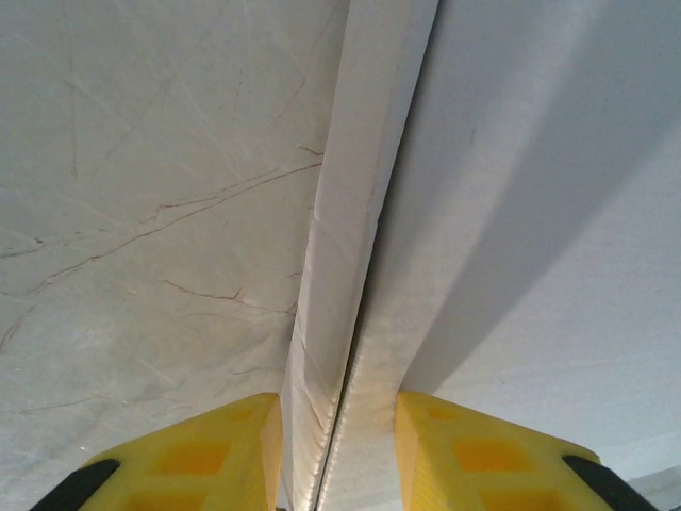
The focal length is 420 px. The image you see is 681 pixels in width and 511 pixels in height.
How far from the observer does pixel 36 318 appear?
85 mm

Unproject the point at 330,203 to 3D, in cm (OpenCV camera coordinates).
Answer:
(-0.1, -1.2, 9.5)

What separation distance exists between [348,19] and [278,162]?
1.26 inches

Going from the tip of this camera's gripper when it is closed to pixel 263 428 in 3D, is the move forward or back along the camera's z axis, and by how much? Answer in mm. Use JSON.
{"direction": "back", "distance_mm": 18}

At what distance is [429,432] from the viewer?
7.1 centimetres

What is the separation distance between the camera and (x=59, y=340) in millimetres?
88

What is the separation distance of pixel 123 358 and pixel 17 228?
1.40 inches

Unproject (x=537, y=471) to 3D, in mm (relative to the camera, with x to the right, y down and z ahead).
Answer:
(30, 31, 60)

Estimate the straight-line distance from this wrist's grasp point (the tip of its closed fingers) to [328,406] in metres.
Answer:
0.013

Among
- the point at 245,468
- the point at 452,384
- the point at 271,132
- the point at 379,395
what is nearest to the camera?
the point at 245,468

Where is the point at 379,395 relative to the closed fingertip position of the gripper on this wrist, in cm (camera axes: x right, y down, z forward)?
(1.1, 0.2, 2.0)

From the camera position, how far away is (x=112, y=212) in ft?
0.271

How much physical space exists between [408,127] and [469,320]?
2.49 inches

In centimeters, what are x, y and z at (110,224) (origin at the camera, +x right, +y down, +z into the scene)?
(-4.5, -0.7, 8.3)

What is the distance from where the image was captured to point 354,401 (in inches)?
4.25

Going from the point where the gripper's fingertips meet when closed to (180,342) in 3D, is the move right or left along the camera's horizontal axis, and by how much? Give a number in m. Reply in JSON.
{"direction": "left", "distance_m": 0.037}

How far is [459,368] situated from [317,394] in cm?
5.1

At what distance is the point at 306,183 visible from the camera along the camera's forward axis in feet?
0.312

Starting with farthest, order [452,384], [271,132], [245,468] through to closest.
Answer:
[452,384], [271,132], [245,468]

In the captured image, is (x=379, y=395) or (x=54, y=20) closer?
(x=54, y=20)

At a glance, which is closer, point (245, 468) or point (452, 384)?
point (245, 468)

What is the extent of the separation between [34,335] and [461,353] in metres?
0.112

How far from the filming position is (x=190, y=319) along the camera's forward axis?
0.098m

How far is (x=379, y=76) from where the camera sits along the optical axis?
0.085 meters

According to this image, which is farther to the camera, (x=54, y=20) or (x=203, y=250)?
(x=203, y=250)

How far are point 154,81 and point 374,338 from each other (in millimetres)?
75

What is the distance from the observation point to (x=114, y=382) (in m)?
0.097
